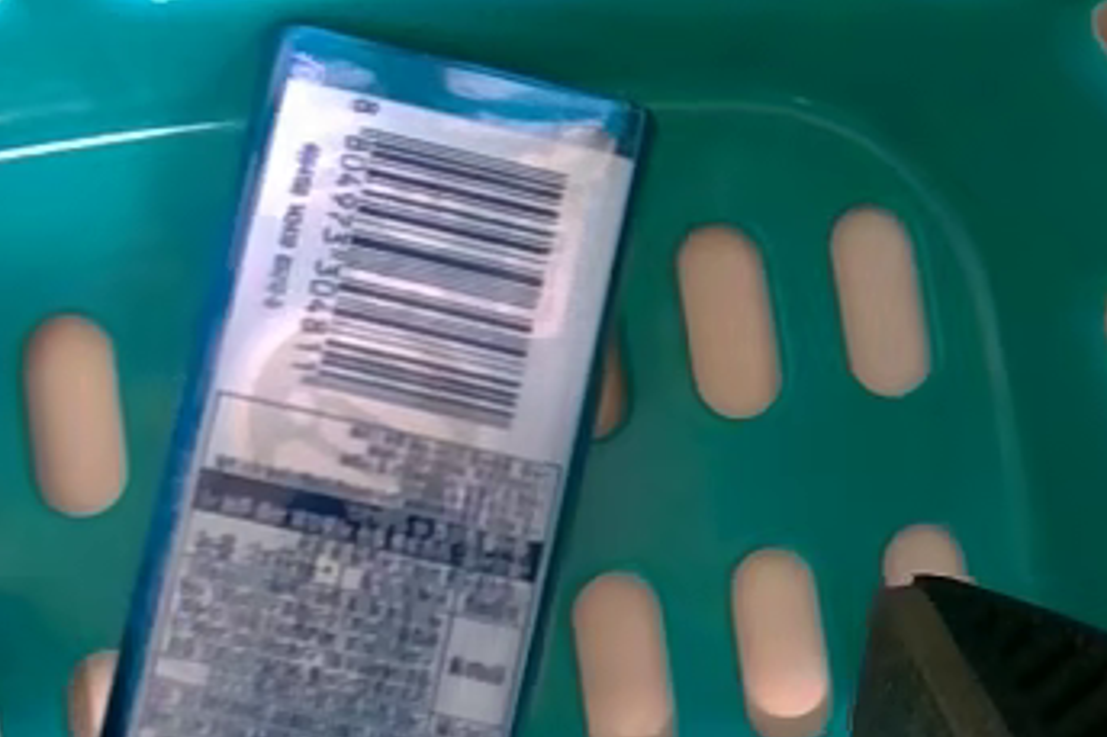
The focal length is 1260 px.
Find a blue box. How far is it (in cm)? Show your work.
Pixel: (384, 442)
Endpoints: (181, 416), (568, 499)
Apparent size = sqrt((568 - 181)^2 + (499 - 416)^2) = 396 px
Physical size: about 3.7 cm
Distance from the camera = focal length * physical size / apparent size = 1260 * 3.7 / 396 = 11.8 cm
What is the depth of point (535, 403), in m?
0.119
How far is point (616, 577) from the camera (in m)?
0.142
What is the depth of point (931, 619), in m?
0.110
